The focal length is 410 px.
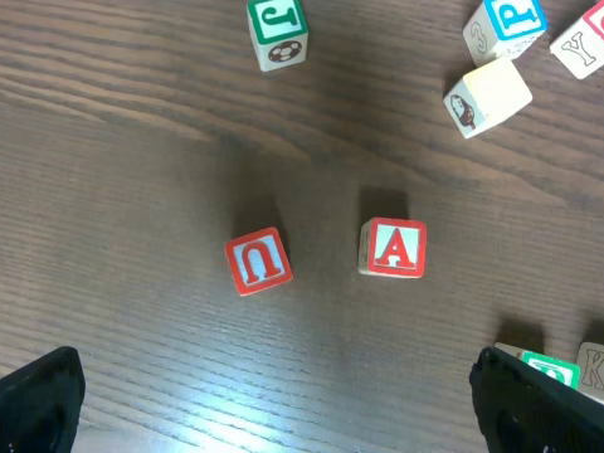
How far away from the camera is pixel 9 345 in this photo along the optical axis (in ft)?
0.76

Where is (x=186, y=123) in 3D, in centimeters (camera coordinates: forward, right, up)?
(25.6, -7.4, 6.5)

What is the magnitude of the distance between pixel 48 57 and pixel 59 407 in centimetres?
25.7

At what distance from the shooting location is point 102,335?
0.776ft

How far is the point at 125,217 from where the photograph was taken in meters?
0.25

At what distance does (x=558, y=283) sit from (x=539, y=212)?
0.04 metres

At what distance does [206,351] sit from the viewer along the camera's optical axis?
0.24 metres

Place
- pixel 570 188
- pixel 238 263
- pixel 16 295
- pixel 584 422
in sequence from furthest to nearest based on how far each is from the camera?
pixel 570 188 → pixel 16 295 → pixel 238 263 → pixel 584 422

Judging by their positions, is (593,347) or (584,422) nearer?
(584,422)

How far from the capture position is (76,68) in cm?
25.7

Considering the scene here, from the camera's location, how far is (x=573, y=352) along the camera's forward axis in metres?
0.25

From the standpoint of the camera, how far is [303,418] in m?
0.24

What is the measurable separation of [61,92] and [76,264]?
113 millimetres

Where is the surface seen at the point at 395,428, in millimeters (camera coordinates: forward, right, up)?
(238, 54, -116)

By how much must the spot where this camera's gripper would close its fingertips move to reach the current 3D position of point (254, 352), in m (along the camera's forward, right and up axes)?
(0.145, -0.021, -0.041)

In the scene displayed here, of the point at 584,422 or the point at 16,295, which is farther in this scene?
the point at 16,295

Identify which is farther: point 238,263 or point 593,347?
point 593,347

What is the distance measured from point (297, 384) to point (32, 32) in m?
0.28

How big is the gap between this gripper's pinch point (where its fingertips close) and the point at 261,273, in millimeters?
123

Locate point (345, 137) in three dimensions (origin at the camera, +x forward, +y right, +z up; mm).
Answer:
(260, 27, 56)

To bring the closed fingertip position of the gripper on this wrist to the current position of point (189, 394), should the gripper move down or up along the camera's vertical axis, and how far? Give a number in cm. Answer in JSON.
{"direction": "down", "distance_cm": 6.5}

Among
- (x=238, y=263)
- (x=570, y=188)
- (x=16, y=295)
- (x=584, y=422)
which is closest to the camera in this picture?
(x=584, y=422)

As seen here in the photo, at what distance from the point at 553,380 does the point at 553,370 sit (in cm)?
16.9

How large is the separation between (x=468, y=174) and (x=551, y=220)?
5.7 cm

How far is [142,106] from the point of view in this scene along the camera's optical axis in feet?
0.84

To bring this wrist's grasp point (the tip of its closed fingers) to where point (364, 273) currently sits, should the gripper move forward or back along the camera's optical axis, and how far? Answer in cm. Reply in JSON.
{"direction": "forward", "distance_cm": 14.7}

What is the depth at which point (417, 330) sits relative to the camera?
246 mm
